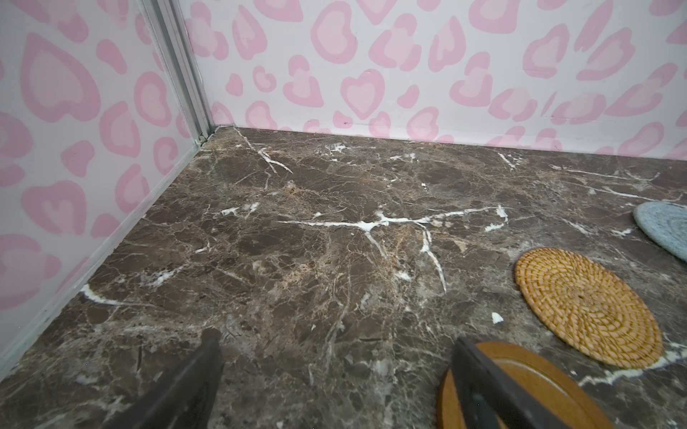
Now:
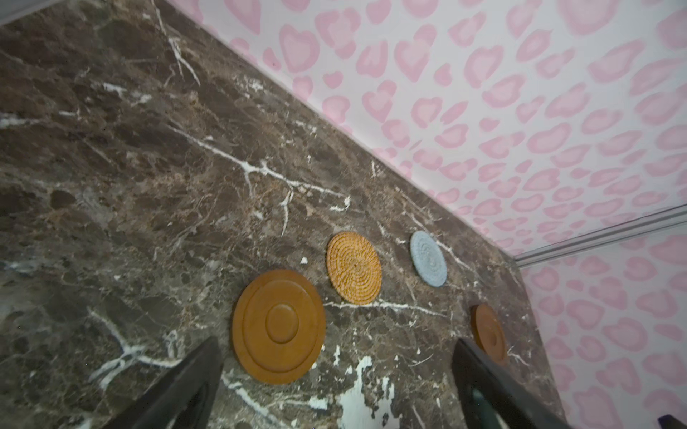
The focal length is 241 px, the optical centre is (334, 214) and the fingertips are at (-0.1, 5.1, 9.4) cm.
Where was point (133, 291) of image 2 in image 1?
out of view
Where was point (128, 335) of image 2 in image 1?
out of view
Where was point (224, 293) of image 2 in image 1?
[415, 410]
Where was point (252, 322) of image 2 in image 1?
out of view
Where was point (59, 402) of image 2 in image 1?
out of view
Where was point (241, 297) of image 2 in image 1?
[445, 412]
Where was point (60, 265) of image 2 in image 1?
[222, 425]
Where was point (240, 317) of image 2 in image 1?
out of view
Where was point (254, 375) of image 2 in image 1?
out of view
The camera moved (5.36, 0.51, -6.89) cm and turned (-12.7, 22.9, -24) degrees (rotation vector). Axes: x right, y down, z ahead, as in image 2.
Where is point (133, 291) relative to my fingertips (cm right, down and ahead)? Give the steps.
Same point in image 1: out of view, so can't triangulate
Depth ≈ 21.3 cm
Right of the camera ≈ -17.8 cm
Down from the camera ≈ 6.4 cm
Offset = (right, down, depth) - fingertips = (-17.8, 6.4, 21.3) - (-0.1, 5.1, 9.4) = (-17.7, 1.3, 11.9) cm
Is that point where the fingertips would close? no
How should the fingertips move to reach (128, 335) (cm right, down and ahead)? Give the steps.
Same point in image 1: out of view, so can't triangulate
Depth ≈ 20.0 cm
Right of the camera ≈ -17.1 cm
Down from the camera ≈ 9.4 cm
Offset = (right, down, depth) - fingertips = (-17.1, 9.4, 20.0) - (-0.1, 5.1, 9.4) = (-17.0, 4.3, 10.6) cm
Is that point where the fingertips would close? no
